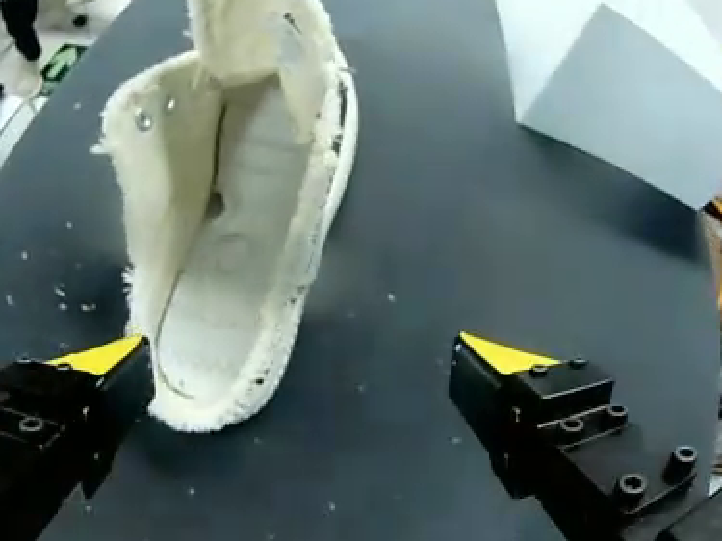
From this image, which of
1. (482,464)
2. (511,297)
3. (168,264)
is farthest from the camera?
(511,297)

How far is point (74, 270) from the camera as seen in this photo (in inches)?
7.75

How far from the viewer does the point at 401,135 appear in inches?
11.38

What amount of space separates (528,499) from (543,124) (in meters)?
0.301

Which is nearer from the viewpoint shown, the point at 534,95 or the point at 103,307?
the point at 103,307

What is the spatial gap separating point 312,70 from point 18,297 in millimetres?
213

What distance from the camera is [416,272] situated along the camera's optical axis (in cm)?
25.4

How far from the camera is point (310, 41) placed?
0.138 metres

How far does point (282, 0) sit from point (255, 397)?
171 mm

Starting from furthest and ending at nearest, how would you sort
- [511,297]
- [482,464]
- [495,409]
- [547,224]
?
[547,224], [511,297], [482,464], [495,409]

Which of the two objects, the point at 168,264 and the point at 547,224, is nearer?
the point at 168,264

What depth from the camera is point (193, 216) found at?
0.208 metres

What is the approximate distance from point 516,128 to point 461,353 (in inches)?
11.05

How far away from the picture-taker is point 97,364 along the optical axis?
0.269ft

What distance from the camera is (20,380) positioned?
6.2 centimetres

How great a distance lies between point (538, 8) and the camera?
1.000 ft

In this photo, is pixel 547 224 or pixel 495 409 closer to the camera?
pixel 495 409

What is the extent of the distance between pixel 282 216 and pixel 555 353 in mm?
204

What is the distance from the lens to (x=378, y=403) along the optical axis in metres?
0.220

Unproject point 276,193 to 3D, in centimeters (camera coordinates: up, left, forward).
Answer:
(4.5, 4.9, 23.1)

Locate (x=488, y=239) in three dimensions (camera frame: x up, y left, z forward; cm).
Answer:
(1.9, -8.9, 27.6)

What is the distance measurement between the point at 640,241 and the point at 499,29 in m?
0.276

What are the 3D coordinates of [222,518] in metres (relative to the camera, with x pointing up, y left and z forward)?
(-0.134, 0.066, 0.177)
